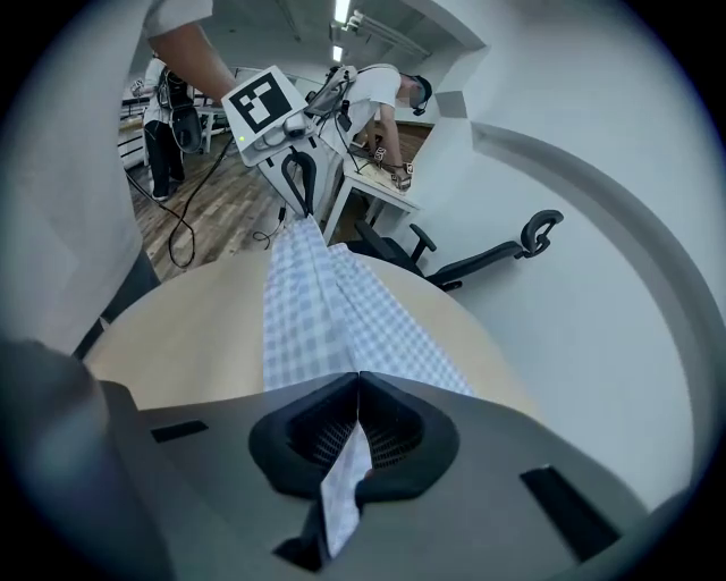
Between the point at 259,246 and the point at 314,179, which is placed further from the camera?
the point at 259,246

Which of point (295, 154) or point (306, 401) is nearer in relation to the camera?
point (306, 401)

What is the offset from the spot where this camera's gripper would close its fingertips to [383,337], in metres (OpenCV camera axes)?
(0.047, 0.031, 0.178)

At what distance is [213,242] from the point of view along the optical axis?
1071 mm

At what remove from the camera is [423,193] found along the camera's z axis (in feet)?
4.401

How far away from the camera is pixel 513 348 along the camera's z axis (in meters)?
0.618

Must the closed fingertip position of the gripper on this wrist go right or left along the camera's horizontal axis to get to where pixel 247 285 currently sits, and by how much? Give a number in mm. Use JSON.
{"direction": "left", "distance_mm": 163}

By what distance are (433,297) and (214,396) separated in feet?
1.589

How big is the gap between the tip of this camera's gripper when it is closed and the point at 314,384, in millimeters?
26

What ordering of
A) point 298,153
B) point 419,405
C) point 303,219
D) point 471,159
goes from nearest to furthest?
point 419,405
point 298,153
point 303,219
point 471,159

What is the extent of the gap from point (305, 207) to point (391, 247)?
950mm

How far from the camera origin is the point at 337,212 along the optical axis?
108.5cm

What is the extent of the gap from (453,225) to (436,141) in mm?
927

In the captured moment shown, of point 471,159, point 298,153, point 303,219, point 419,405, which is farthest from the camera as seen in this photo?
point 471,159

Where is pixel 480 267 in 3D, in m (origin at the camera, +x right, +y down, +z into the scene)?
(0.389, -0.068, 0.491)

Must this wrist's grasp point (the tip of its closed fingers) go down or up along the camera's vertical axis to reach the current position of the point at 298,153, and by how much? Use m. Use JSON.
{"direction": "up", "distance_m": 0.235}

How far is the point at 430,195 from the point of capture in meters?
1.272

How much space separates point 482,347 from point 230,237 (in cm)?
168.5

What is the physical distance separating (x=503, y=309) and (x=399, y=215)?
1.078 meters

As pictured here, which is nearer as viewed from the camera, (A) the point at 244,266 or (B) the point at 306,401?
(B) the point at 306,401

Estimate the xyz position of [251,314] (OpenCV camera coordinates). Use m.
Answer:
(-0.149, 0.036, 0.212)

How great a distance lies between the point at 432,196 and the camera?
4.100 ft

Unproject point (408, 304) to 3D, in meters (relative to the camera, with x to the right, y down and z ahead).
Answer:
(0.109, 0.037, 0.376)

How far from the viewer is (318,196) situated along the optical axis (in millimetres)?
235

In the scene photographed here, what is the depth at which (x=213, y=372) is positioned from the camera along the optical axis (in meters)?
0.150

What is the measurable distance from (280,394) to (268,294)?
19.0 centimetres

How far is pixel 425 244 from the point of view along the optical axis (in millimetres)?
1068
